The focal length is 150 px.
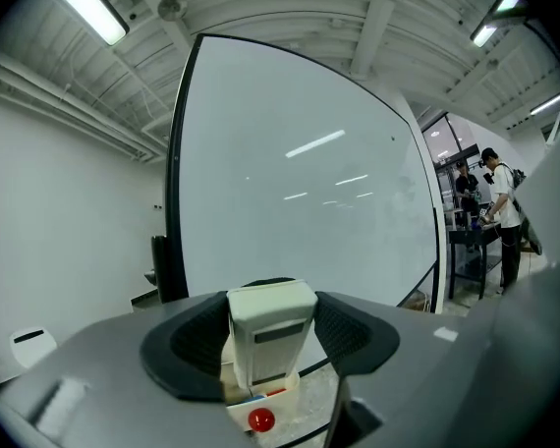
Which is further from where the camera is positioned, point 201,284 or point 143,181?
point 143,181

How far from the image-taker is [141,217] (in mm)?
1866

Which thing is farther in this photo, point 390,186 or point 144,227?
point 144,227

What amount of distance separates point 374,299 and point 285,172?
0.398 metres

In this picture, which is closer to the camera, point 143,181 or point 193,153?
point 193,153

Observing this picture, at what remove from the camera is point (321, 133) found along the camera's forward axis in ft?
1.029

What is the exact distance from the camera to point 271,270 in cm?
23.7

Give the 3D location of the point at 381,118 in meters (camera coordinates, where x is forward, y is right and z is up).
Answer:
(0.489, 0.443, 0.452)

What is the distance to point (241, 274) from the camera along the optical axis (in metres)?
0.217

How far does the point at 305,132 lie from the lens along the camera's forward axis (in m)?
0.292

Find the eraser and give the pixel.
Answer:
[270, 331]

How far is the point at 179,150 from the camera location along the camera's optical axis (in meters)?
0.189

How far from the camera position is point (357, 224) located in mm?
329

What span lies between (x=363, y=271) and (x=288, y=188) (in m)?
0.267

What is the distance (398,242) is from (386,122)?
0.527m

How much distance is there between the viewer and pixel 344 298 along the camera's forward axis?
0.077 m

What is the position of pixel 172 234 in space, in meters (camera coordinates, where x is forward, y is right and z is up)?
(0.180, -0.151, -0.015)

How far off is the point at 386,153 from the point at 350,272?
0.450m
